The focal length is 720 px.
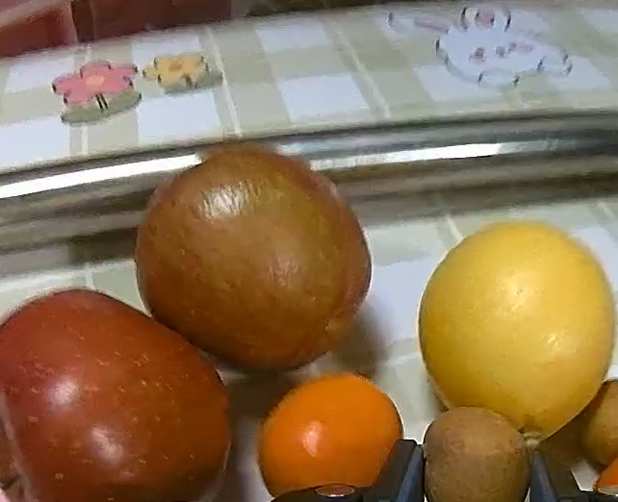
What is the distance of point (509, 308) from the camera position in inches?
6.84

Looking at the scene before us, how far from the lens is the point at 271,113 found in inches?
12.24

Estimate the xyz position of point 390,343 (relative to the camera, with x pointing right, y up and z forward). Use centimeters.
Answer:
(2.5, -2.9, 22.3)

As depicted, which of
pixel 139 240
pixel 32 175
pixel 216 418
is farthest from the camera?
pixel 32 175

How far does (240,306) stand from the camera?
17.5 centimetres

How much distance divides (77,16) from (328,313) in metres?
0.44

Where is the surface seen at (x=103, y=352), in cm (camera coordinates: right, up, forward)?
(-4.5, -2.1, 14.9)

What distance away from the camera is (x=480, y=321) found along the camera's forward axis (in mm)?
175

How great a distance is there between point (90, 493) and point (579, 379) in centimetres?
12.2

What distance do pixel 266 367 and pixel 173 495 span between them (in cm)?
4.8

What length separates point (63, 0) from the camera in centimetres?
51.6

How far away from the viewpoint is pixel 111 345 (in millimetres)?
151

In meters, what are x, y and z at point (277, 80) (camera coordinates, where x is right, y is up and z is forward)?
(-0.016, 0.079, 0.331)

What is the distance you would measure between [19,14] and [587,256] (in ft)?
1.57

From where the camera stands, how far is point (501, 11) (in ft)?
1.32

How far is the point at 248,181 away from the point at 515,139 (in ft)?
0.40

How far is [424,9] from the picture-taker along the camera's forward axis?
39.6 cm

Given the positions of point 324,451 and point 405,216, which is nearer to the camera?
point 324,451

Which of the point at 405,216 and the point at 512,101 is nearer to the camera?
the point at 405,216

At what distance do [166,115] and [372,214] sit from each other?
0.11 meters

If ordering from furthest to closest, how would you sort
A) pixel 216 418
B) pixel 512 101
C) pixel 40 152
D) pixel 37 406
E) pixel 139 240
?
pixel 512 101 → pixel 40 152 → pixel 139 240 → pixel 216 418 → pixel 37 406

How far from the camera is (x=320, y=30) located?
37.1 centimetres
